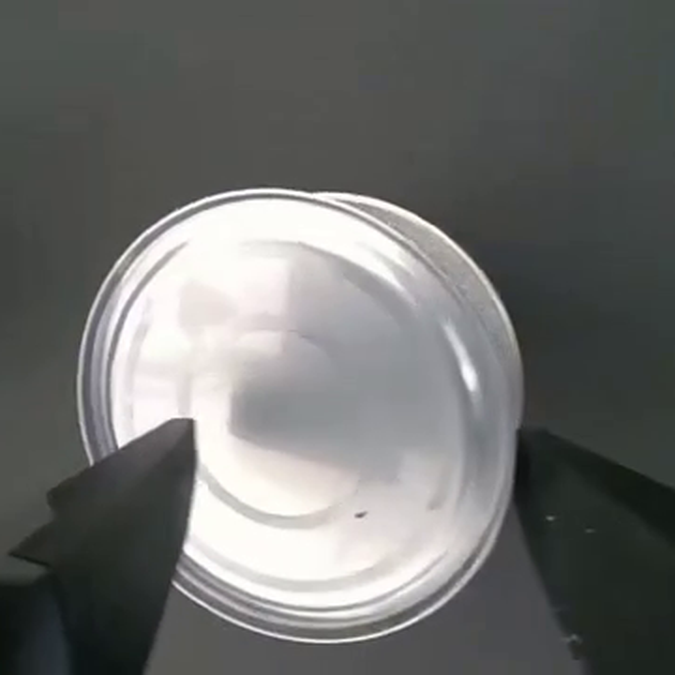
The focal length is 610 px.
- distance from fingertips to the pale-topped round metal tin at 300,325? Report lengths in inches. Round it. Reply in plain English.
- That's about 1 inch.
